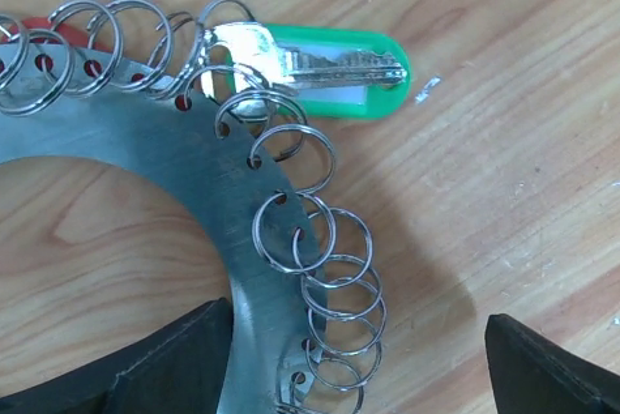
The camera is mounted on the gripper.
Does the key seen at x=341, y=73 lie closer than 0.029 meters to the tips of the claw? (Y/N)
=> N
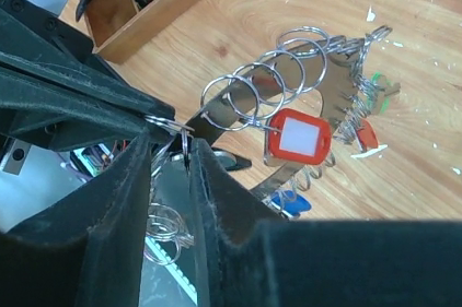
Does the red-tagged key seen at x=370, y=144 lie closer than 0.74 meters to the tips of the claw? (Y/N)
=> Y
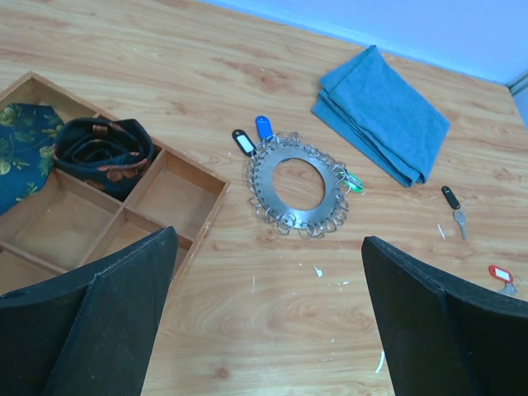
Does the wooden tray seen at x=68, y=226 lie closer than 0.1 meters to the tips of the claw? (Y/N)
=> N
